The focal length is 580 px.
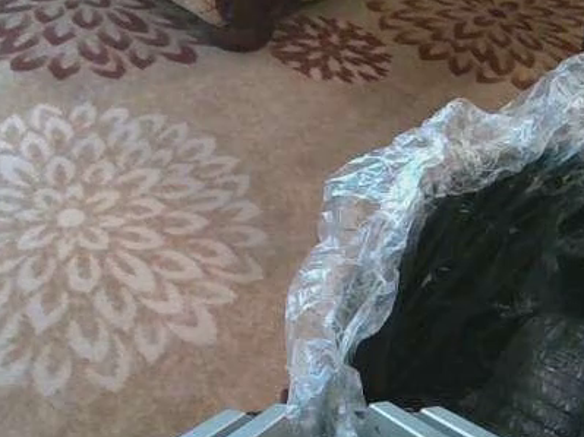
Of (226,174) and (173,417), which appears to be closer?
(173,417)

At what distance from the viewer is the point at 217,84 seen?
90.9 cm

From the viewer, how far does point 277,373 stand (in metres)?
0.566

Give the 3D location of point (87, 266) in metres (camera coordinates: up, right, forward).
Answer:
(-0.054, -0.224, 0.629)

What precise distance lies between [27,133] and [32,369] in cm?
35.8

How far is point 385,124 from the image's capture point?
2.943 ft

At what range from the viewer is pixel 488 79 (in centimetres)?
103.6

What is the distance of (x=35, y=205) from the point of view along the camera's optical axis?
0.680m

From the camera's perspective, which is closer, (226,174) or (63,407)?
(63,407)

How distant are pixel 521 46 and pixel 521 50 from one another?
0.61 inches

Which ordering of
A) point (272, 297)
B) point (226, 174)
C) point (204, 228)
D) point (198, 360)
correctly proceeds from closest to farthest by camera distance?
point (198, 360) → point (272, 297) → point (204, 228) → point (226, 174)

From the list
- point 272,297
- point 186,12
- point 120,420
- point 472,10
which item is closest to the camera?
point 120,420

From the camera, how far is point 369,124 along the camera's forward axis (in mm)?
891

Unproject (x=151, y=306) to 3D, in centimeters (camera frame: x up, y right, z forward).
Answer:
(-9.4, -14.8, 60.6)

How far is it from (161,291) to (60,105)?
1.173 feet

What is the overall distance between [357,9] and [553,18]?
1.446ft

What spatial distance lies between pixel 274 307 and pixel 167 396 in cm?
15.2

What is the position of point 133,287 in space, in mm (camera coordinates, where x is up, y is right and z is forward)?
(-75, -170, 619)

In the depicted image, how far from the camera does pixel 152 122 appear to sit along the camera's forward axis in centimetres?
82.2

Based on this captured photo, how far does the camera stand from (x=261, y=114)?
0.870m

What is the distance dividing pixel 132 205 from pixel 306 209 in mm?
215

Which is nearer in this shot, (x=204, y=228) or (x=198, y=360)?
(x=198, y=360)

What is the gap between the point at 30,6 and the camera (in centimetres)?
98.6
